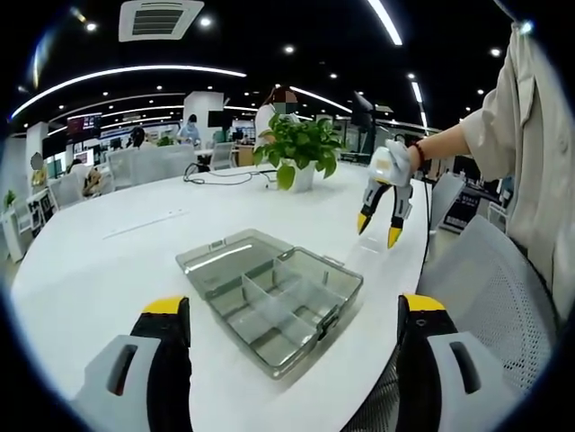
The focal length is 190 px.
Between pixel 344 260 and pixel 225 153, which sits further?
pixel 225 153

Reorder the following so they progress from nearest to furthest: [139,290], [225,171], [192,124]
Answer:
[139,290] → [225,171] → [192,124]

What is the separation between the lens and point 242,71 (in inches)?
138.50

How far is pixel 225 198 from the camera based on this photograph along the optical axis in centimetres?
62.7

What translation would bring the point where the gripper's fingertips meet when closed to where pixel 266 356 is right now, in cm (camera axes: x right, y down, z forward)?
(-3.1, 9.2, 4.4)

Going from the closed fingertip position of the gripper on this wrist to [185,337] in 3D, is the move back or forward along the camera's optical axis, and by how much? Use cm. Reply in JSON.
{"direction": "back", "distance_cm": 4.6}

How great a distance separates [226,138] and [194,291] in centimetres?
397.1

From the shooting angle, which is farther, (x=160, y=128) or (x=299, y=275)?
(x=160, y=128)

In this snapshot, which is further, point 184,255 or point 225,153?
point 225,153

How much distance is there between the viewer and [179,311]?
0.077m

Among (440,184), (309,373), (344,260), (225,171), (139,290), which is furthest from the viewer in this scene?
(440,184)

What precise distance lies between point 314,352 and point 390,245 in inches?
10.15

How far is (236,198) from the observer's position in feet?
2.082

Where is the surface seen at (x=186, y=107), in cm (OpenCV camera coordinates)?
(-306.5, -312.5, 422.2)

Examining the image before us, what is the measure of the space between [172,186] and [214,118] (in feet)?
10.874

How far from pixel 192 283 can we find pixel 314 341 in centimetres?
16.9

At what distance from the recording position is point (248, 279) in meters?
0.206

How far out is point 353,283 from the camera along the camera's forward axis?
22.7 cm

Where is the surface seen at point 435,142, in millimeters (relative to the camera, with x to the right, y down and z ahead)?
(292, -148, 284)

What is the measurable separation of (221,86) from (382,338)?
616.8 centimetres

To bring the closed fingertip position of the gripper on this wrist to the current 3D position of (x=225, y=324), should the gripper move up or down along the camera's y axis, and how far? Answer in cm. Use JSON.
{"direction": "down", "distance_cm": 5.0}

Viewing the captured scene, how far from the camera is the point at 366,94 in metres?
4.288

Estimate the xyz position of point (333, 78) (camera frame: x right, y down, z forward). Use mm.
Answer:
(1091, -3568, 3934)

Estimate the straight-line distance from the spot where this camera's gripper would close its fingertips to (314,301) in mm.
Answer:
136

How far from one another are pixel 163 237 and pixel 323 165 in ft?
1.929

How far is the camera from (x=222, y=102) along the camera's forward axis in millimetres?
4813

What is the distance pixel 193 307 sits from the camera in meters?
0.209
